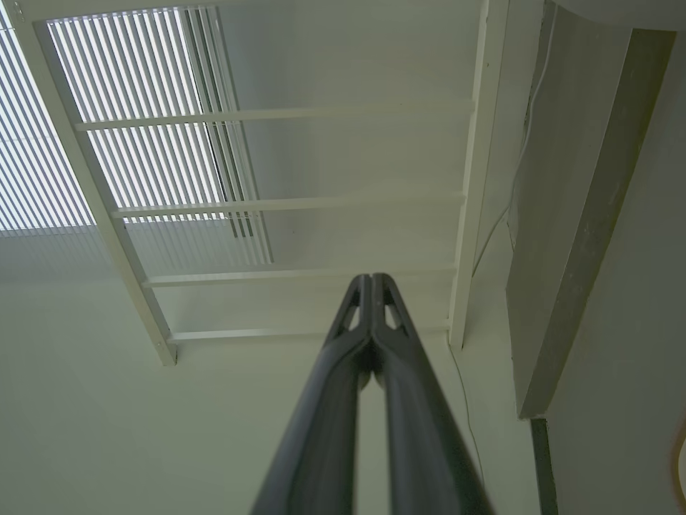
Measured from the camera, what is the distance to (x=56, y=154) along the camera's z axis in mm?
1008

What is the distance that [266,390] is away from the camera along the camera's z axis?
1001mm

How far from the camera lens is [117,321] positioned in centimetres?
108.6

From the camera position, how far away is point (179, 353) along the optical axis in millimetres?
1042

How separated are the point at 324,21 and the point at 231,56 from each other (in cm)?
22.3

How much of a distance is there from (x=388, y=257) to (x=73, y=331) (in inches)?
38.95

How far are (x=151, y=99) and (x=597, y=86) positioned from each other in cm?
85.4

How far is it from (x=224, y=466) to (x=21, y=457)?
60.0 cm

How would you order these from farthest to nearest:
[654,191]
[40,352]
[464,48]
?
[40,352] → [464,48] → [654,191]

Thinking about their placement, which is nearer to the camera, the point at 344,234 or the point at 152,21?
the point at 152,21

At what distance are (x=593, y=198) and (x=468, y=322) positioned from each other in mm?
504

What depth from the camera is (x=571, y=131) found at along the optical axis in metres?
0.65

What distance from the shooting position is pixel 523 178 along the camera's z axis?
86.3 cm

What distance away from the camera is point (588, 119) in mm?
591

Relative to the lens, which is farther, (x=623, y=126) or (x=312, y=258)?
(x=312, y=258)

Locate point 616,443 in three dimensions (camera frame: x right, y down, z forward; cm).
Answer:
(53.8, 36.8, 64.9)

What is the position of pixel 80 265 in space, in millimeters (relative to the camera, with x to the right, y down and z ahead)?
(-839, 24, 1141)

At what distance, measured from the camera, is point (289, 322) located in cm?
103.9

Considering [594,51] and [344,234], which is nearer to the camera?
[594,51]

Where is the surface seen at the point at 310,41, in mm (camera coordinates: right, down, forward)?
(-75, -499, 804)

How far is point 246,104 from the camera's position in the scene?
0.84 m

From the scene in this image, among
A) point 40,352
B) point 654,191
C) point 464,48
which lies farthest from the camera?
point 40,352

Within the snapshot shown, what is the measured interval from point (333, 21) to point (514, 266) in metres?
0.77
